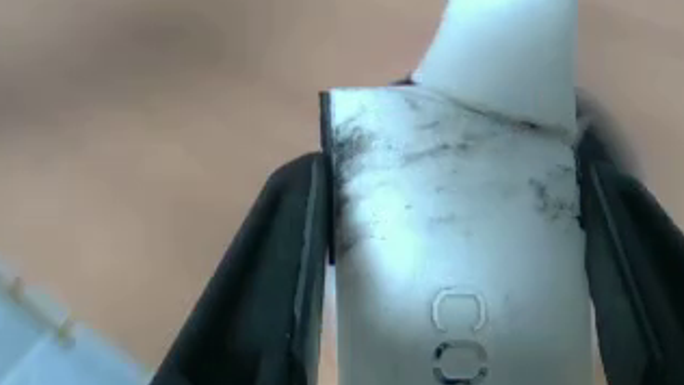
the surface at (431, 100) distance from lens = 13 cm
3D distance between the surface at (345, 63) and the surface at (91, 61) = 26 cm
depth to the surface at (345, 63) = 67 cm
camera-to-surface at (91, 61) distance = 74 cm
